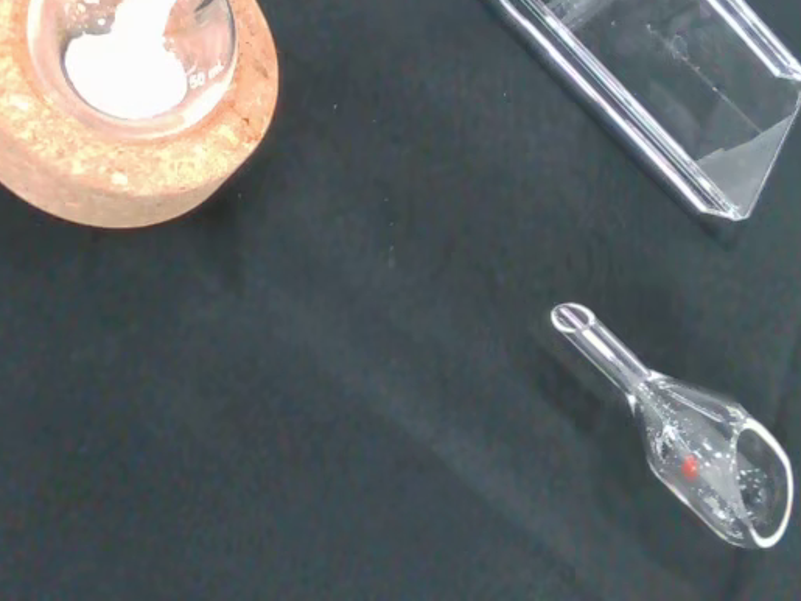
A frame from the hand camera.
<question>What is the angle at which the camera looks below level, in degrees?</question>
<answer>57</answer>
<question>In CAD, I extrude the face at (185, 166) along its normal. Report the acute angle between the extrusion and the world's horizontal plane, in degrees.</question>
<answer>86</answer>
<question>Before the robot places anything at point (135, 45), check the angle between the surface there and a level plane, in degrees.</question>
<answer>71</answer>
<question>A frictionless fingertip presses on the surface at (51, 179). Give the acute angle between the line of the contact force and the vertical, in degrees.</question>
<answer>89</answer>
